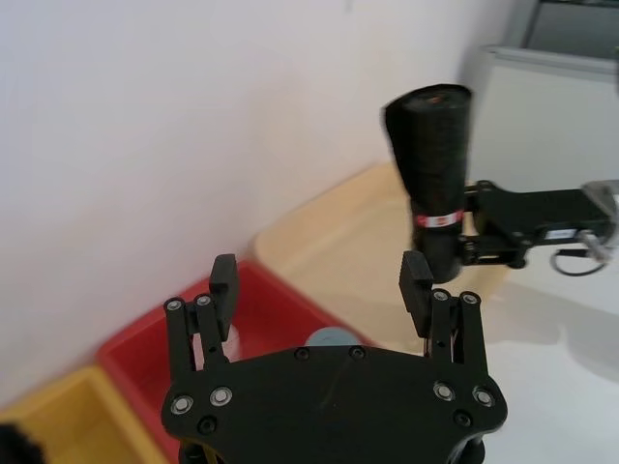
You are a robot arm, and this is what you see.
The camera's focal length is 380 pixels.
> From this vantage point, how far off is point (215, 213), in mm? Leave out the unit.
398
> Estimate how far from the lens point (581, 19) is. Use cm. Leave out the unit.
87.7
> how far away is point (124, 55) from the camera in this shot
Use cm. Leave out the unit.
26.0
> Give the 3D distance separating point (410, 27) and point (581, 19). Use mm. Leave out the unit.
616
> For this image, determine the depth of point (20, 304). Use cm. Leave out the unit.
27.3
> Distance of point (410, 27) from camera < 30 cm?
No.
